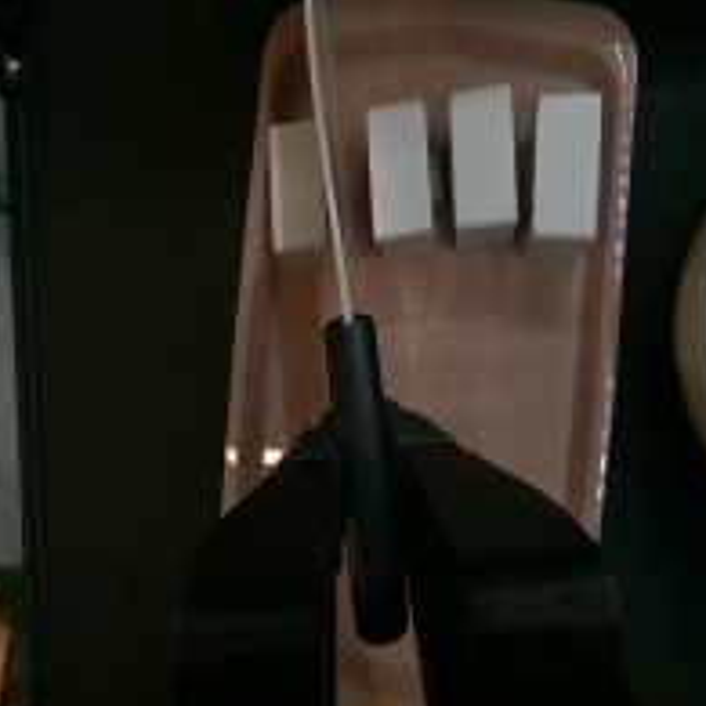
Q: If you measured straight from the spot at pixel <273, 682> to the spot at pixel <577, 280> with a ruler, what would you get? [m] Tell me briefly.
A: Straight line: 0.178 m.
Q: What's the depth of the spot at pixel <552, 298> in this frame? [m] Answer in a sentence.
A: It's roughly 0.216 m from the lens.
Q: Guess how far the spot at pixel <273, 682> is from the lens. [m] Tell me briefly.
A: Depth: 0.072 m.
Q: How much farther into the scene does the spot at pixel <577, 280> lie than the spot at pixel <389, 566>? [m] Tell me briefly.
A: Looks like 0.109 m.
